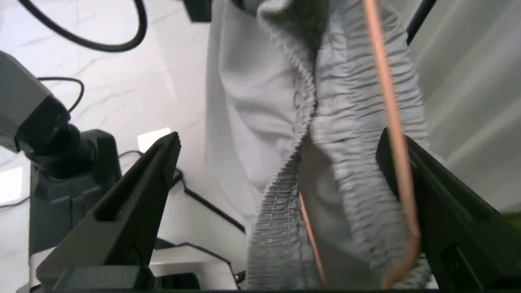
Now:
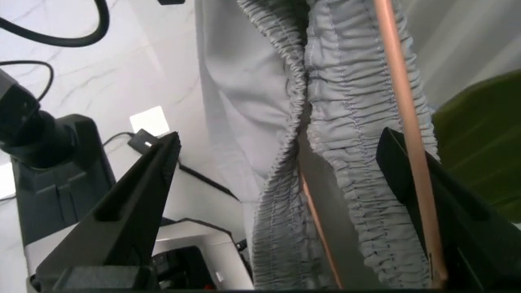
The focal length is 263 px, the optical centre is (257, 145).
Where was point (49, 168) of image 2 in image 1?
[66, 179]
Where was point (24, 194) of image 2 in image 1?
[39, 202]
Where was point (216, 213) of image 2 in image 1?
[216, 241]
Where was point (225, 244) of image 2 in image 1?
[224, 274]
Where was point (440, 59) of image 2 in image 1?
[446, 108]
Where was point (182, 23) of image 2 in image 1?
[199, 53]
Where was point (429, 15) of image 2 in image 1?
[437, 65]
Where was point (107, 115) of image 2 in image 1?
[120, 132]
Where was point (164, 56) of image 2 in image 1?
[181, 82]
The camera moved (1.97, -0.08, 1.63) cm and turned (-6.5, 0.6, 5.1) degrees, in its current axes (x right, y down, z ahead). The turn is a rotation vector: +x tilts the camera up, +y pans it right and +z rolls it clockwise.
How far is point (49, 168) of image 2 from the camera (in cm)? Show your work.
Match in image 1: (66, 179)
Lens distortion: small
Without the rotation = (66, 179) rotated by (6.5, -0.6, -5.1) degrees = (67, 166)
Parallax in x = 67 - 49 = 18 px
Pixels from centre = 67 - 257 = -190 px
Depth = (focal length * move right - pixels from centre * move ahead) / parallax = (263 * 1.97 - (-190) * 1.63) / 18 = (518.11 - (-309.7)) / 18 = 827.81 / 18 = 46.0 cm
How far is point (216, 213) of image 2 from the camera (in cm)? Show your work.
Match in image 1: (216, 241)
Lens distortion: small
Without the rotation = (216, 241) rotated by (6.5, -0.6, -5.1) degrees = (222, 212)
Parallax in x = 222 - 216 = 6 px, too small to triangulate
Depth by eye: about 107.5 cm
